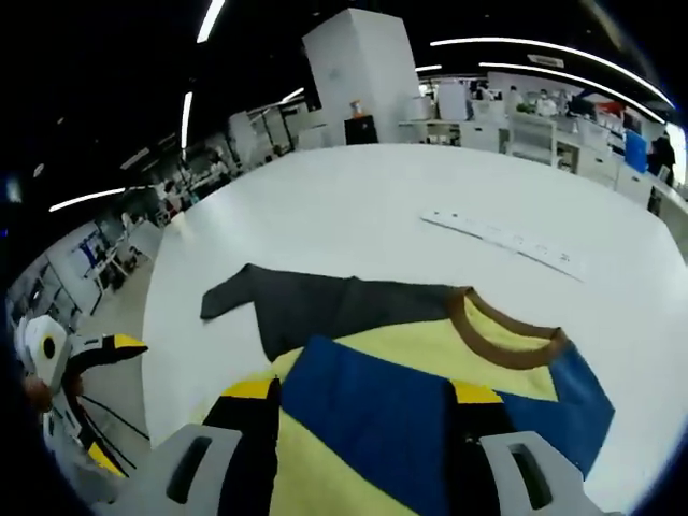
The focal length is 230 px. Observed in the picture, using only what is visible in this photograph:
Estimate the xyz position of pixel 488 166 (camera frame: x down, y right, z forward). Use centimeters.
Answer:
(-33.3, 39.4, 54.1)

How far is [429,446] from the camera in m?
0.131

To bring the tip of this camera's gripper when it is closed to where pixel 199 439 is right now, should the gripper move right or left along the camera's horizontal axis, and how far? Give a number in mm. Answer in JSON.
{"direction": "left", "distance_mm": 63}

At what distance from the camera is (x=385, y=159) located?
745 mm

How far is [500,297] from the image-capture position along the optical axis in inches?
8.79

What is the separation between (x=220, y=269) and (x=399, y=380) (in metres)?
0.417

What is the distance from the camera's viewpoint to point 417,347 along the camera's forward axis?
0.202m

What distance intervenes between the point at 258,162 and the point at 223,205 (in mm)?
4860

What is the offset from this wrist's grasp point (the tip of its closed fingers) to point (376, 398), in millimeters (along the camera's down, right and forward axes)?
(47, 5, 45)

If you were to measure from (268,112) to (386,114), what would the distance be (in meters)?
3.849

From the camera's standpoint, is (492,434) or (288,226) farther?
(288,226)

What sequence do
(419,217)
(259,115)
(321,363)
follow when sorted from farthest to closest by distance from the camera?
(259,115) → (419,217) → (321,363)

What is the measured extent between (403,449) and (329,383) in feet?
0.298

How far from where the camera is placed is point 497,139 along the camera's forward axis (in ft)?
4.862

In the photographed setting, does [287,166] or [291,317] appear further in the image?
[287,166]

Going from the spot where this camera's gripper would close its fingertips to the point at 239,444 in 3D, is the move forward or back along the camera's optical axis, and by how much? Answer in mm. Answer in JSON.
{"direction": "back", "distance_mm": 77}

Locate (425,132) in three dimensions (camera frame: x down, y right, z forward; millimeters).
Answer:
(-1843, 869, 2390)

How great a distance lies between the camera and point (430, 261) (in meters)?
0.295

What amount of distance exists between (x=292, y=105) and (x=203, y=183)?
2.738m

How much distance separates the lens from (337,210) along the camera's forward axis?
0.485 metres

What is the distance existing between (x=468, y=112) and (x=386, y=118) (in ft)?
3.295

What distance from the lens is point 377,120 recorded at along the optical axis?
2.216 metres

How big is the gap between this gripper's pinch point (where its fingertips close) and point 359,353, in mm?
87

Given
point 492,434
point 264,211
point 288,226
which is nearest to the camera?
point 492,434

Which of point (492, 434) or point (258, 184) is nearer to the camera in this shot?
point (492, 434)

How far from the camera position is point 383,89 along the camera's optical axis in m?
2.010

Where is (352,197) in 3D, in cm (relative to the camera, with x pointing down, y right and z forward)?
(-19.2, -1.2, 52.5)
